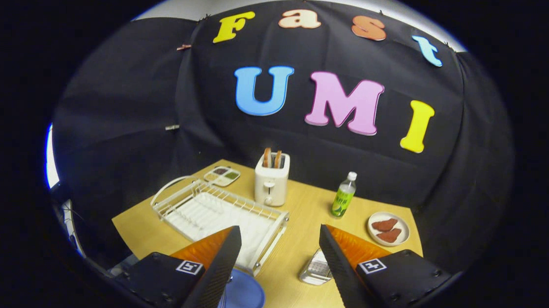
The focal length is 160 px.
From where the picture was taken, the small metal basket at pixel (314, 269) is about 28 centimetres away.
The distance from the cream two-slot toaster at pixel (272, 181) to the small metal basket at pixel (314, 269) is 35 centimetres.
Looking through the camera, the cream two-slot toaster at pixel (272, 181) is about 54 centimetres away.
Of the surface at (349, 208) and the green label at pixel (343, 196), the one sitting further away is the surface at (349, 208).
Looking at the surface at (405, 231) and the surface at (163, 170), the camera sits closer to the surface at (405, 231).
